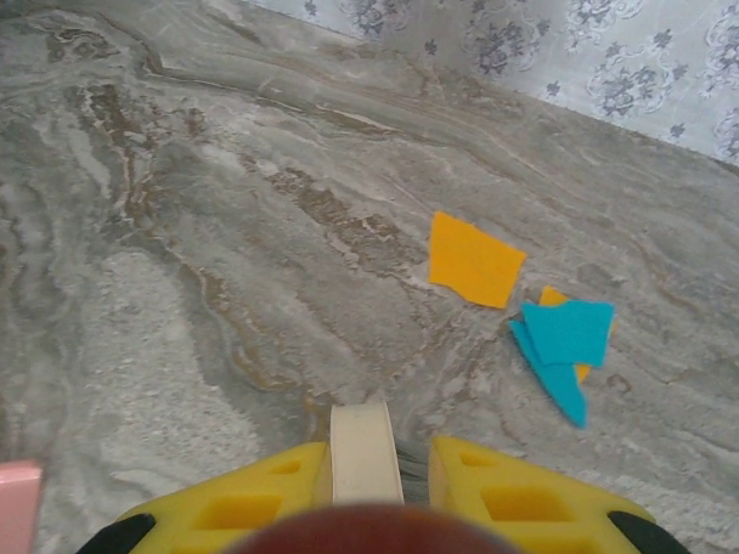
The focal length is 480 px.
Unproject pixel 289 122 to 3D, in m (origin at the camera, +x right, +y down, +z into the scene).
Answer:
(-0.061, -0.119, 0.364)

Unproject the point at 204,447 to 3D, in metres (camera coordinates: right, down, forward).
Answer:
(-0.079, 0.082, 0.225)

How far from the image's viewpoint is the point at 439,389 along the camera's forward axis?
0.260 meters

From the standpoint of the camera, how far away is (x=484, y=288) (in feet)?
0.993

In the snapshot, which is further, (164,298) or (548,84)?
(548,84)

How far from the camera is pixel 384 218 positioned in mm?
324

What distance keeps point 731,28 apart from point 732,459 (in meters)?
0.309

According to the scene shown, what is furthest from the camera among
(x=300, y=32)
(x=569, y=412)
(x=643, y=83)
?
(x=300, y=32)

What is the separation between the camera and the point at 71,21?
392mm

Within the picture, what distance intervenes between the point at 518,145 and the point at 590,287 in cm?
14.0

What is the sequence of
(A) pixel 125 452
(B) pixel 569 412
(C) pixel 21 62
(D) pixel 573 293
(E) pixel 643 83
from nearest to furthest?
(A) pixel 125 452
(B) pixel 569 412
(D) pixel 573 293
(C) pixel 21 62
(E) pixel 643 83

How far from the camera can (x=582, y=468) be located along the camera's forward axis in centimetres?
24.7

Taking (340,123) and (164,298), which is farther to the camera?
(340,123)

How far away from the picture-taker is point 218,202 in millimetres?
310

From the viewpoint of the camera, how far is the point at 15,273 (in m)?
0.260

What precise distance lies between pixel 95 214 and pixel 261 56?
204mm

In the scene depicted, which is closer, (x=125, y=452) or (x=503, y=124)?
(x=125, y=452)

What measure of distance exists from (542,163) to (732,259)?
0.160m

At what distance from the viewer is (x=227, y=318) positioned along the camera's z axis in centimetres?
26.5

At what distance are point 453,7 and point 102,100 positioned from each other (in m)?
0.288

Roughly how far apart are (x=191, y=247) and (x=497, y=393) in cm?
19.9

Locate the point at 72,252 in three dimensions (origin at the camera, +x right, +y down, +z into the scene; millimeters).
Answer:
(-171, -14, 273)

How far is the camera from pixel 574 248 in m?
0.336
